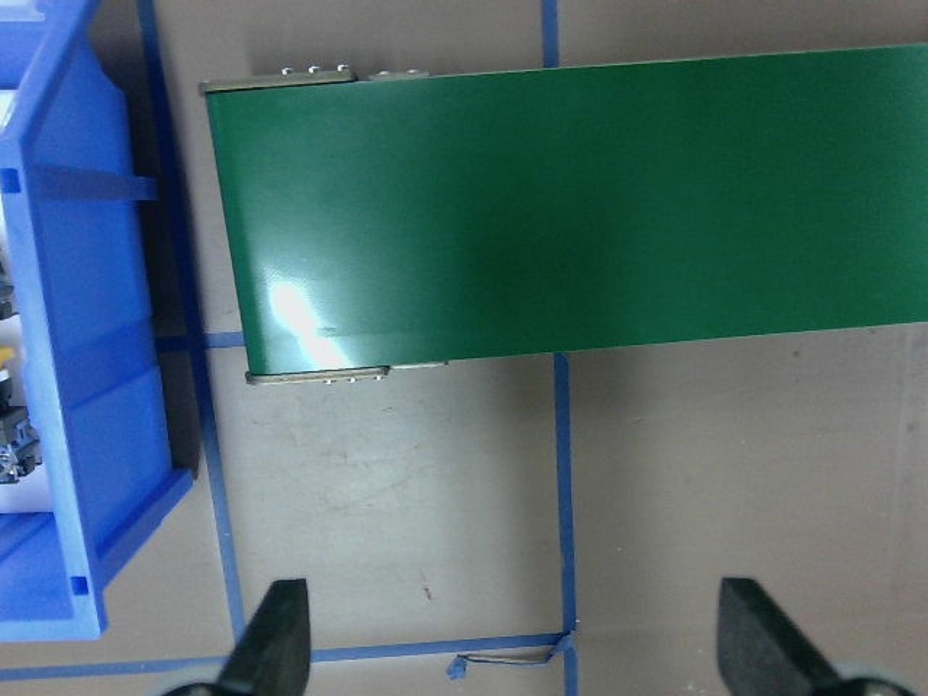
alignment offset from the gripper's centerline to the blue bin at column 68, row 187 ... Left by 20.5 cm, up by 11.6 cm.
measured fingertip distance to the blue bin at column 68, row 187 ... 29.2 cm.
